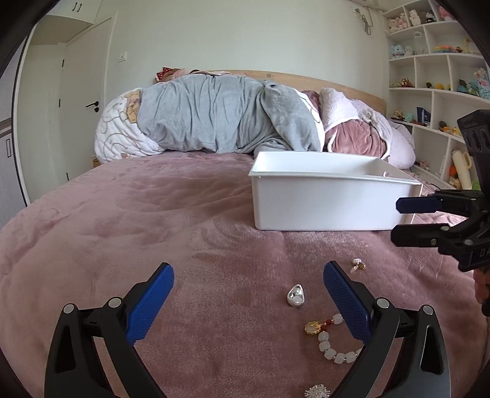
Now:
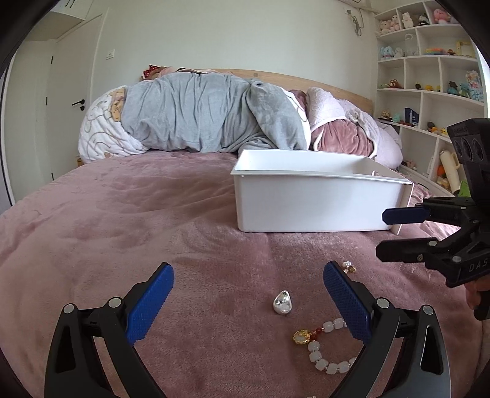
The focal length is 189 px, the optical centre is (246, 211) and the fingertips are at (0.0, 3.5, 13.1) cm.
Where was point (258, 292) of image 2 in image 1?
[274, 286]
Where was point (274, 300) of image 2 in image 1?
[288, 293]
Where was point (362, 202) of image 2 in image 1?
[373, 202]
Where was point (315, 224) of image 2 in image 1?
[328, 223]
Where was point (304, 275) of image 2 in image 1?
[317, 270]
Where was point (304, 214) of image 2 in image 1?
[318, 214]
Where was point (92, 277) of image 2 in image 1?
[113, 272]
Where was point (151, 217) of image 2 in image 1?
[171, 216]
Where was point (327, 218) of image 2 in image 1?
[339, 218]
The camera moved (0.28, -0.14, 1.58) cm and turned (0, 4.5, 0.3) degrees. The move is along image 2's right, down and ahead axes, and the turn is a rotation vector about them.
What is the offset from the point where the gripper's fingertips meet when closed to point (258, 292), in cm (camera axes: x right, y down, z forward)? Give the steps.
In image 1: (274, 286)
Lens distortion: small
Corrected for the turn = (274, 286) rotated by (0, -4.5, -0.3) degrees = (259, 285)
Parallax in y = 285 - 292 = -7 px, too small to triangulate
Depth: about 18.5 cm
Right of the camera: about 1.3 cm
Down from the camera: about 8.5 cm
Offset = (right, down, depth) - fingertips = (1.3, 8.5, 18.5) - (0.0, 3.5, 13.1) = (1.3, 5.0, 5.4) cm
Would closing now pinch that exact spot? no
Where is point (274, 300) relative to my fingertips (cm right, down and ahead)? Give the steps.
In image 1: (288, 293)
Lens distortion: small
Corrected for the turn = (288, 293) rotated by (0, -4.5, -0.3) degrees = (273, 292)
Parallax in y = 292 - 300 = -8 px, too small to triangulate
Depth: about 17.6 cm
Right of the camera: about 2.8 cm
Down from the camera: about 9.0 cm
Offset = (right, down, depth) - fingertips = (2.8, 9.0, 17.6) - (0.0, 3.5, 13.1) = (2.8, 5.5, 4.5) cm
Would closing now pinch that exact spot? no
